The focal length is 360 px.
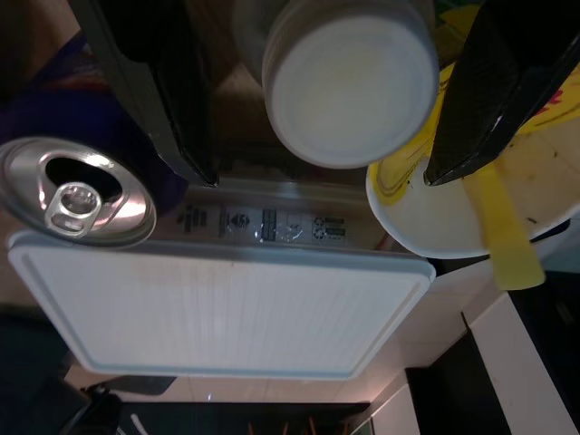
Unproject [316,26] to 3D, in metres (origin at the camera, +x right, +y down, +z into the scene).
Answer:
(0.005, -0.036, 0.065)

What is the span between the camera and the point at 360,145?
0.08 metres

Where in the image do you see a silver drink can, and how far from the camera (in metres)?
(78, 193), 0.124 metres

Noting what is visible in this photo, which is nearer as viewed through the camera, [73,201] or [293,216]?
[73,201]

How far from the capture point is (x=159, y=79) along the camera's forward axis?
0.07 metres

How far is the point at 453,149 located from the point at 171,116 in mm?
71

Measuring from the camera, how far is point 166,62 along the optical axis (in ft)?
0.22

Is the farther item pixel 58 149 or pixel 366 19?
pixel 58 149

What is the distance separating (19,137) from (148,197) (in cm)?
4.1

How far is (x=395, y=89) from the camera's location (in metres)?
0.07

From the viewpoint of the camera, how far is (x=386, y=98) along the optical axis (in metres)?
0.07

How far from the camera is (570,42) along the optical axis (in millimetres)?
62

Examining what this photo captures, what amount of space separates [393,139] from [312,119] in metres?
0.02

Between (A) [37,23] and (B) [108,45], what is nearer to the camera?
(B) [108,45]

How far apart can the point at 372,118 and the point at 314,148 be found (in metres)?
0.01

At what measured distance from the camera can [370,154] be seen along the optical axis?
0.09m

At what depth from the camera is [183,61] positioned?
0.248 ft

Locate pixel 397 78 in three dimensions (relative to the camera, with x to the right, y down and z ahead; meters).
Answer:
(0.022, -0.030, 0.072)
